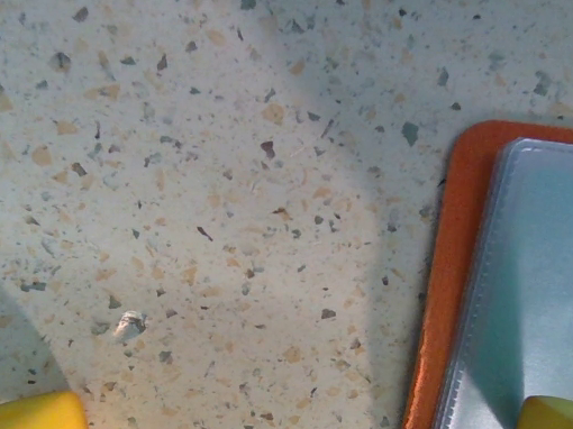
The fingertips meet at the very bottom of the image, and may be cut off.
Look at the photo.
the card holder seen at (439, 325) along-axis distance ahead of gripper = 0.9 centimeters
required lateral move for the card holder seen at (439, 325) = Right
